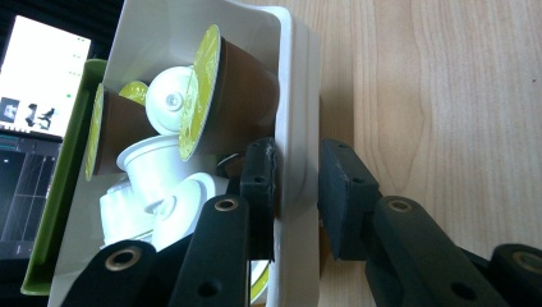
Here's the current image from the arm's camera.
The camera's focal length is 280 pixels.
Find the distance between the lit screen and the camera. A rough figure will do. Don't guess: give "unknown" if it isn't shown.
~69 inches
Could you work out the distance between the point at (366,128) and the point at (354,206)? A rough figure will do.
~3 inches
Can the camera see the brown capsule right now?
yes
